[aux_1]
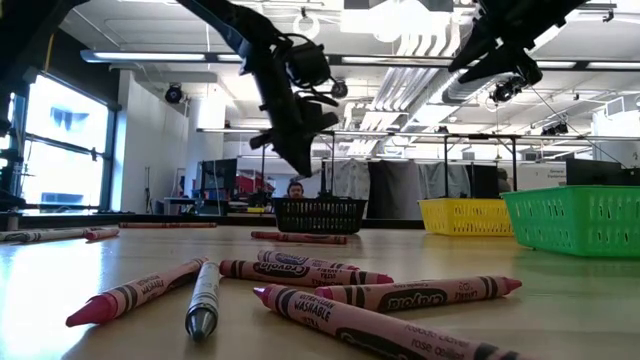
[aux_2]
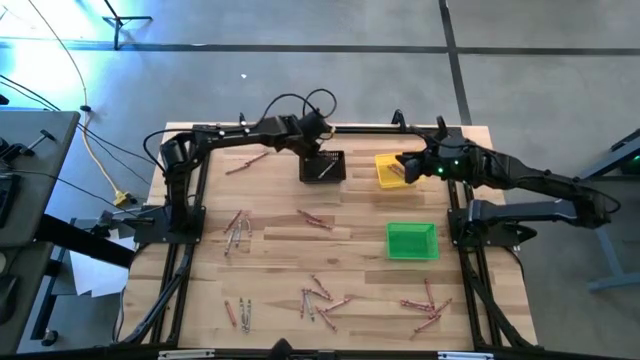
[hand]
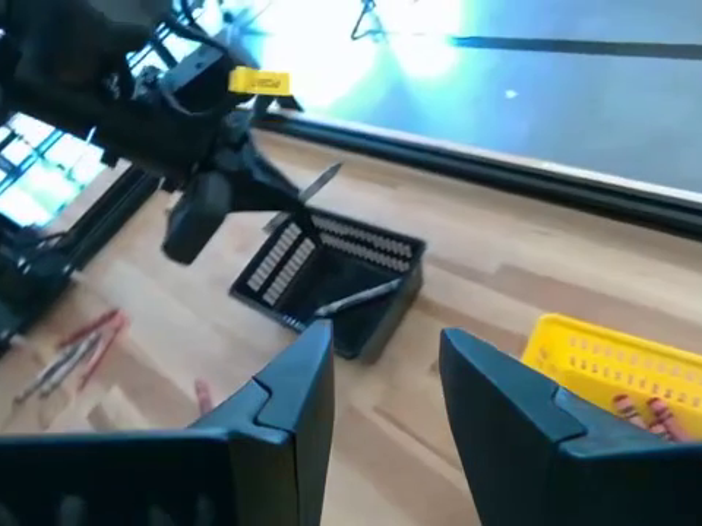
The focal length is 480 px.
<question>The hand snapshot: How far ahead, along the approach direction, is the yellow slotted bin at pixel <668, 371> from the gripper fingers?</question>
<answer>13.7 cm</answer>
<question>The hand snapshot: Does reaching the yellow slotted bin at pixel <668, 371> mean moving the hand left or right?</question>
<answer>right</answer>
